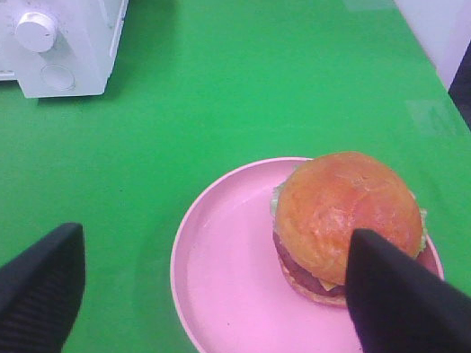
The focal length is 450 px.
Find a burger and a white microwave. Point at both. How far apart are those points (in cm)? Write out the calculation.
Burger: pixel (340, 192), depth ≈ 30.3 cm
White microwave: pixel (28, 12), depth ≈ 43.8 cm
Gap across the image ≈ 31.0 cm
Depth gap = 43.8 - 30.3 = 13.5 cm
Straight-line distance = √(gap across the image² + depth gap²) = √(31.0² + 13.5²) = 33.8 cm
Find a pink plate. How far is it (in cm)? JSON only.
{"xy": [248, 322], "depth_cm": 34.3}
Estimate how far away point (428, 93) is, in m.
0.51
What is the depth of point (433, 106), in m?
0.50
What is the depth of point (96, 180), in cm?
44.9
